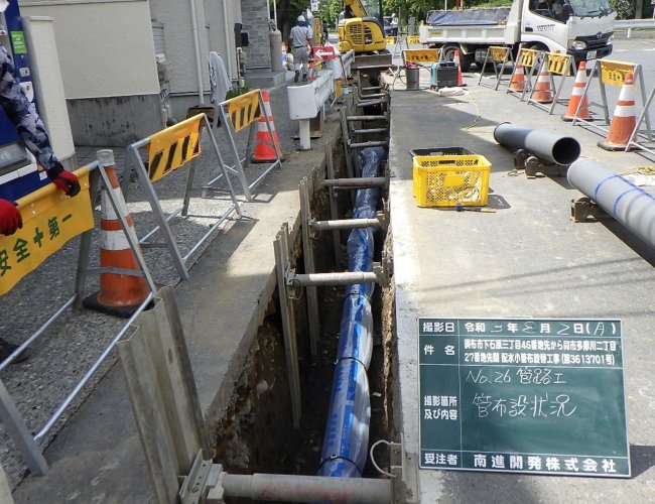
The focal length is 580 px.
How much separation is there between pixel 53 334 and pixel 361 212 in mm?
5271

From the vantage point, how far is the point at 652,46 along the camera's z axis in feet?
82.7

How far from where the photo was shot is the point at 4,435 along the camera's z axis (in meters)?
2.76

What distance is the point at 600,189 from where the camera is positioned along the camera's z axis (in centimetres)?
443

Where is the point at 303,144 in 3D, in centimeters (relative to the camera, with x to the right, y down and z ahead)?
(-35, -157, 845)

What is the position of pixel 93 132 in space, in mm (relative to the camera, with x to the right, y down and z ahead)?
(-3481, -1774, 8586)

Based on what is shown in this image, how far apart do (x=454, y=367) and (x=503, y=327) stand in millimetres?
262

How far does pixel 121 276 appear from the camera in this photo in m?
3.83

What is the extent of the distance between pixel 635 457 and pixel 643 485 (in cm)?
16

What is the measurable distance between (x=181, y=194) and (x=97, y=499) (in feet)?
14.8

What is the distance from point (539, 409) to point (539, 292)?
4.94 feet

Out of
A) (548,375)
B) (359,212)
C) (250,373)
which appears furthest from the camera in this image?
(359,212)

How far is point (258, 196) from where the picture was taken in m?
6.45

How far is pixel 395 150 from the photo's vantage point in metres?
7.82

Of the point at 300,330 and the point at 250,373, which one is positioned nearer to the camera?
the point at 250,373

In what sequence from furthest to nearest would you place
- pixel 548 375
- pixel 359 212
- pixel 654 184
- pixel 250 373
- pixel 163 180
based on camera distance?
pixel 359 212 > pixel 163 180 > pixel 654 184 > pixel 250 373 > pixel 548 375

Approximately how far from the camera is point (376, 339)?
230 inches

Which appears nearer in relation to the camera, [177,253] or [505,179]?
[177,253]

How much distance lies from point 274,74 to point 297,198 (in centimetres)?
1217

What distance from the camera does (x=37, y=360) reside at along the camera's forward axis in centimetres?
335

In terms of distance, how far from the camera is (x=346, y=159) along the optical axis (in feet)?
34.4

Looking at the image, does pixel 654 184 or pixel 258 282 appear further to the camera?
pixel 654 184

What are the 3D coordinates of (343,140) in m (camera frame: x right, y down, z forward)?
(0.28, -1.98, 10.29)
